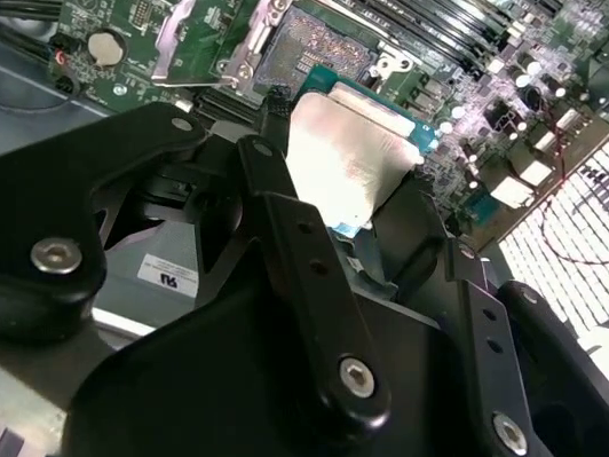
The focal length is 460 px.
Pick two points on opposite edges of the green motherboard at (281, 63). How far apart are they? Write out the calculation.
True span ≈ 31.6 cm
Edge pixels: (70, 63), (590, 63)
Apparent span = 590 − 70 = 520 px
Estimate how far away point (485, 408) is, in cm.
6.8
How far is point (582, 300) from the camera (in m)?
0.233
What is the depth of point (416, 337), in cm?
8.5
